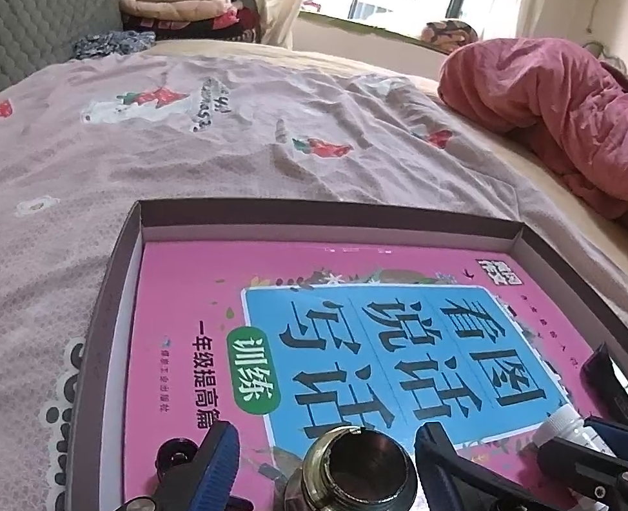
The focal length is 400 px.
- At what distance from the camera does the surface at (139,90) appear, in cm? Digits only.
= 55.3
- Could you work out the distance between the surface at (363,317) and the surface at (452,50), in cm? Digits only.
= 308.4
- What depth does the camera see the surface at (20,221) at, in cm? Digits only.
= 23.2
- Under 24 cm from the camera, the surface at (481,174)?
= No.
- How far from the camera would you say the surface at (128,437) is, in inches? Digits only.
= 5.1
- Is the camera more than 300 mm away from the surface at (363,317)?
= No.
